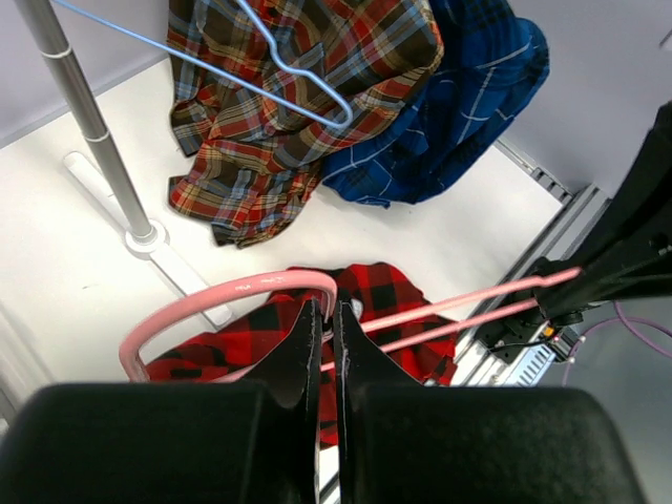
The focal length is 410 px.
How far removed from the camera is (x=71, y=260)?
1.941 feet

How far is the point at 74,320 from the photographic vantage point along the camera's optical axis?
22.19 inches

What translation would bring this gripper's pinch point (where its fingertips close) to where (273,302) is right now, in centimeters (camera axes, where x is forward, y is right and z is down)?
(39.0, -8.2, 4.3)

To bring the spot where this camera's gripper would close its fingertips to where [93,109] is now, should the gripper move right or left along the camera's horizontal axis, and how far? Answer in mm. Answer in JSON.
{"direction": "left", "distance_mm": 215}

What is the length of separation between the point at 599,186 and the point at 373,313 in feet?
1.736

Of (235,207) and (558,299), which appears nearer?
(558,299)

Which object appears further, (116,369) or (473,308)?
(473,308)

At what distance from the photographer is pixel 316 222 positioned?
2.208 ft

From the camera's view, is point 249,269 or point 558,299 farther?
point 249,269

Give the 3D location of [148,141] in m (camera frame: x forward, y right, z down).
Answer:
(0.681, -0.317, -0.192)

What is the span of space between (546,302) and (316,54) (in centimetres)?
42.8

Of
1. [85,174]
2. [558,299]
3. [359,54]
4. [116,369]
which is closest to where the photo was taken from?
[558,299]

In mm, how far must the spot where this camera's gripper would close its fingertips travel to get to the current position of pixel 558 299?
178

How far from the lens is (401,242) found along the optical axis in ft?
2.246

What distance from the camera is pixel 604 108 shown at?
679mm

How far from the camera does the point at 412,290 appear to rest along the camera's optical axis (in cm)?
62.0

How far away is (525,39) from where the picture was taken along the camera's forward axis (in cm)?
40.5

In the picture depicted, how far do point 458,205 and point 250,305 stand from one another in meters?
0.401

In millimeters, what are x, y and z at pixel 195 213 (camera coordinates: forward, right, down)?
(636, -221, -66)

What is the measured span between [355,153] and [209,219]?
247mm

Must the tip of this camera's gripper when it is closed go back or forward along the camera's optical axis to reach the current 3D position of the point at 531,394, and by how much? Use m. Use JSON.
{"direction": "back", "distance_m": 0.115}

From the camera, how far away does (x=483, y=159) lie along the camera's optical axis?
2.545ft

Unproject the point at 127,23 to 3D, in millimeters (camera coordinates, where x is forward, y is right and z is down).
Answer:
(669, -347, -384)

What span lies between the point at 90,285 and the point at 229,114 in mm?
332

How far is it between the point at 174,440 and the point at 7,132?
2.720 ft

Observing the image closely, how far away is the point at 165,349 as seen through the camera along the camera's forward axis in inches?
22.30

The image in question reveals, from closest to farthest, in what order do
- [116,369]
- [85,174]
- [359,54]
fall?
[359,54]
[116,369]
[85,174]
